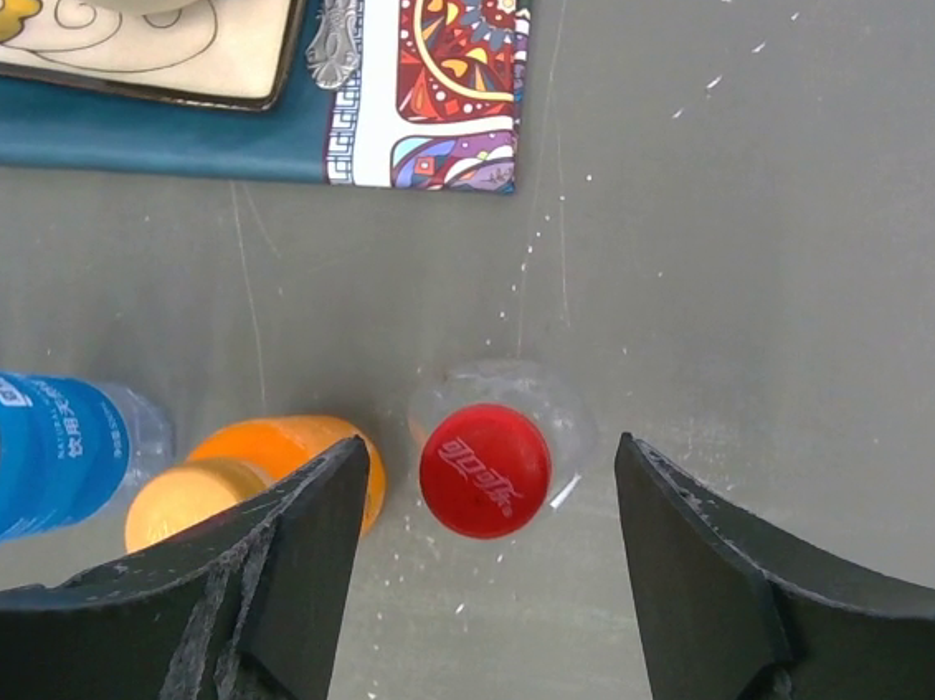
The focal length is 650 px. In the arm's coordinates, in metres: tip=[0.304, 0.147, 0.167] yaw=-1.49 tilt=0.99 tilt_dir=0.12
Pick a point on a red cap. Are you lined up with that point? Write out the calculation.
Red cap: at (486, 458)
Where the gripper would land if it went straight down: (490, 451)
Offset right in the picture ≈ 0.000 m
Offset up in the picture ≈ -0.001 m
Picture right, in the arm's axes = (cos(yaw), sin(yaw)) = (cos(-1.49), sin(-1.49)) = (0.081, -0.997)
Picture up, in the arm's axes = (-sin(yaw), cos(yaw)) = (0.997, 0.081)
Move = offset right × picture right + offset up × picture up = 0.000 × (0.081, -0.997) + (-0.001) × (0.997, 0.081) = (-0.001, 0.000) m
New position = tip + move = (0.304, 0.147) + (-0.001, 0.000) = (0.303, 0.147) m
Distance to move = √((-0.001)² + 0.000²) = 0.001 m
Lined up (within 0.02 m)? 0.001 < 0.02, so yes
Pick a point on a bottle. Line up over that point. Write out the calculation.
Bottle: at (68, 448)
Where the gripper would land if it went straight down: (490, 451)
Offset right in the picture ≈ -0.158 m
Offset up in the picture ≈ -0.001 m
Picture right, in the arm's axes = (cos(yaw), sin(yaw)) = (cos(-1.49), sin(-1.49)) = (0.081, -0.997)
Picture up, in the arm's axes = (-sin(yaw), cos(yaw)) = (0.997, 0.081)
Move = offset right × picture right + offset up × picture up = -0.158 × (0.081, -0.997) + (-0.001) × (0.997, 0.081) = (-0.014, 0.157) m
New position = tip + move = (0.304, 0.147) + (-0.014, 0.157) = (0.290, 0.304) m
Distance to move = √((-0.014)² + 0.157²) = 0.158 m
Lined up to begin with (within 0.02 m)? 0.158 ≥ 0.02, so no
